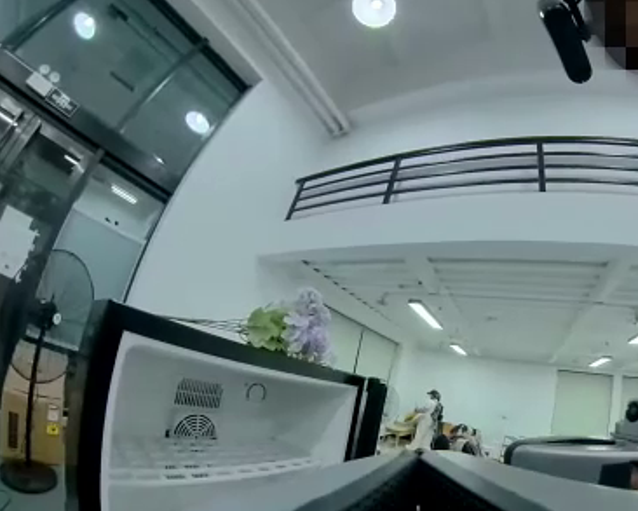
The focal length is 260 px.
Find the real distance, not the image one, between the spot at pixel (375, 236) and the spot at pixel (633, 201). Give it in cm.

221.9 cm

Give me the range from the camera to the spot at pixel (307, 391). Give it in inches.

19.9 in

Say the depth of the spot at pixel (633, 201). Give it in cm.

108.8 cm

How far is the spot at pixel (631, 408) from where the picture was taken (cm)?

8.9 cm

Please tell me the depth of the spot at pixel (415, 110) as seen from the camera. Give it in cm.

374.9 cm

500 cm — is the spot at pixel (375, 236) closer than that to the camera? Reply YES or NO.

YES

